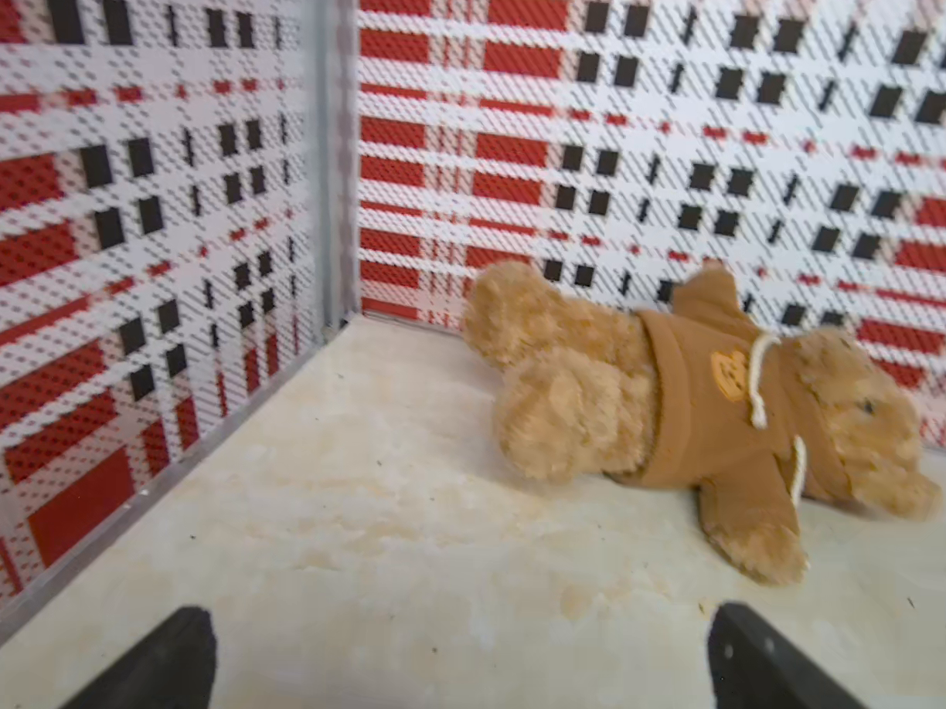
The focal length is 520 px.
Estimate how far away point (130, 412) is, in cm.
35.3
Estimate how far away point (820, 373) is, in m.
0.328
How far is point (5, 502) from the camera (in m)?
0.284
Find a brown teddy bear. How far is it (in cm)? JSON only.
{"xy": [678, 398], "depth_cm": 31.9}
